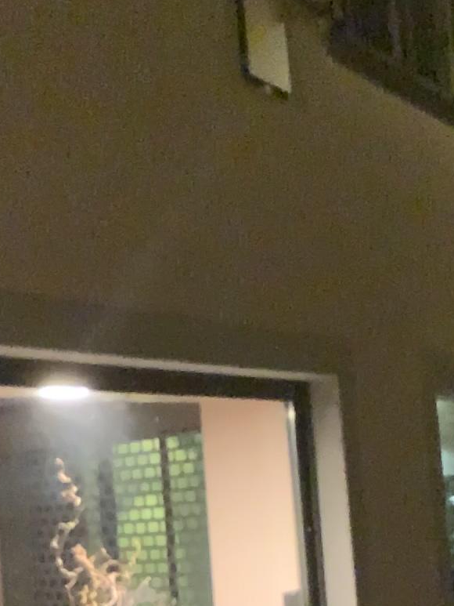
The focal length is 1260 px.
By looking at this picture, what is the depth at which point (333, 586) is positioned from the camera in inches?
192

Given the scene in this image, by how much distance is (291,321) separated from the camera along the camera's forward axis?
15.6 ft

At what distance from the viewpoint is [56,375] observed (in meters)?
3.80

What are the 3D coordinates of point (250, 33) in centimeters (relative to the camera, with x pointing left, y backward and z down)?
(-9, -485, -100)

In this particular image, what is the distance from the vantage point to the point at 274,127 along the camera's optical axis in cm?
494

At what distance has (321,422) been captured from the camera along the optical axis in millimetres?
4895

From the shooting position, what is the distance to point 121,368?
402cm

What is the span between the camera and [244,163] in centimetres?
469

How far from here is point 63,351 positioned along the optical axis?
3.69 m

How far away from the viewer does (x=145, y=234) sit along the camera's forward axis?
406 cm
